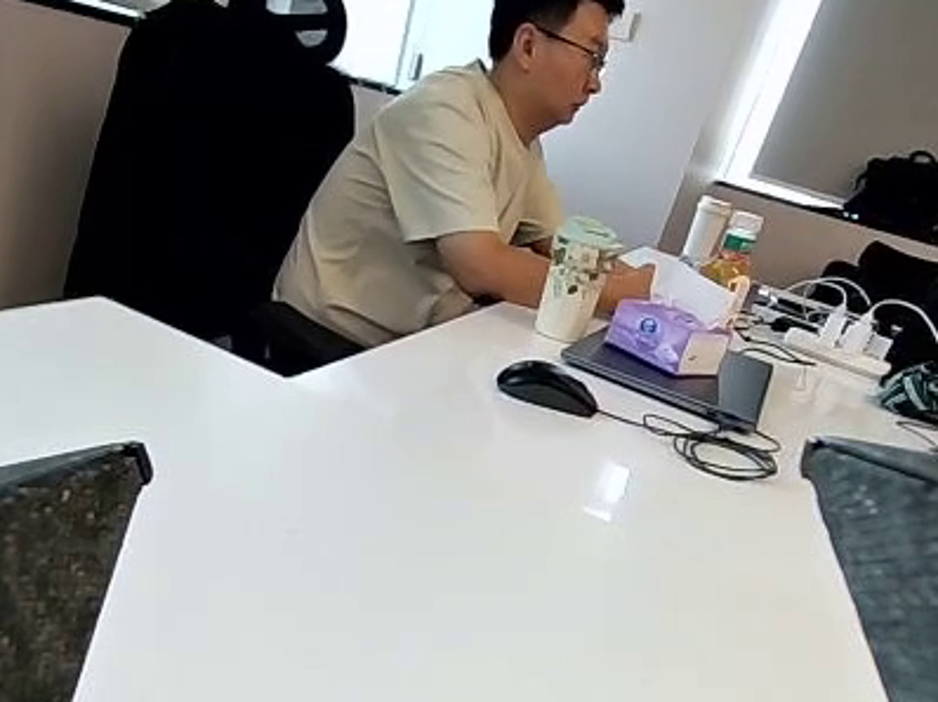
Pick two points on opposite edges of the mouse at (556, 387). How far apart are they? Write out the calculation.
True size ≈ 9.4 cm
Edges: (504, 372), (594, 398)
Size in the image = √((594 - 504)² + (398 - 372)²) = 94 px
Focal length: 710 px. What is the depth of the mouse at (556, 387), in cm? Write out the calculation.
Distance from the camera = focal length · true size / size in the image = 710 · 9.4 / 94 = 71.0 cm
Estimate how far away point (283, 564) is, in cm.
39.9
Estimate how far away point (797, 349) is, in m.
1.199
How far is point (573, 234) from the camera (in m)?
0.901
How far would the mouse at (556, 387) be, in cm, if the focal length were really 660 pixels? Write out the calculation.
Distance from the camera = focal length · true size / size in the image = 660 · 9.4 / 94 = 66.0 cm
